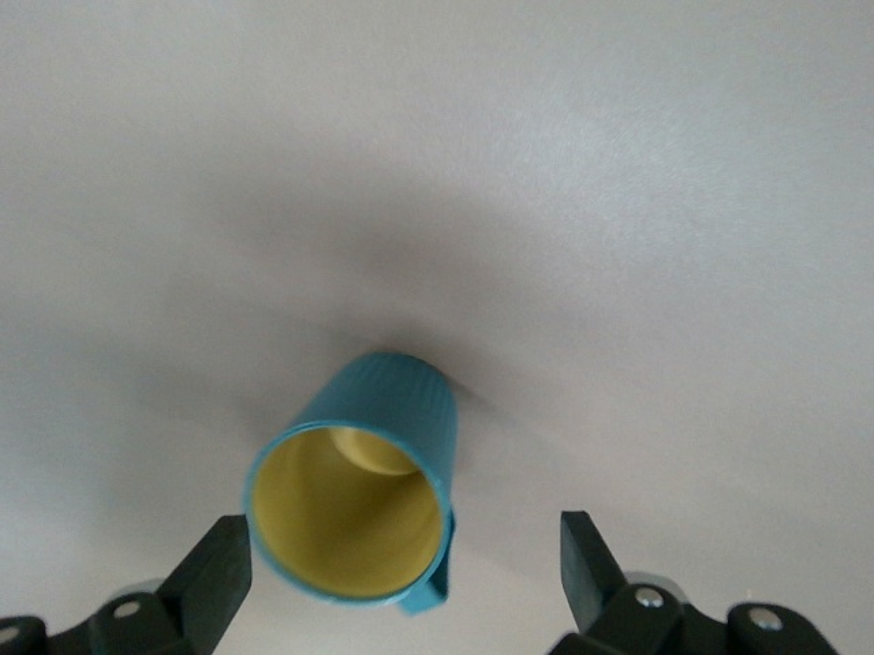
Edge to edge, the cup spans 8 cm.
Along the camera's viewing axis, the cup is 26 cm out.
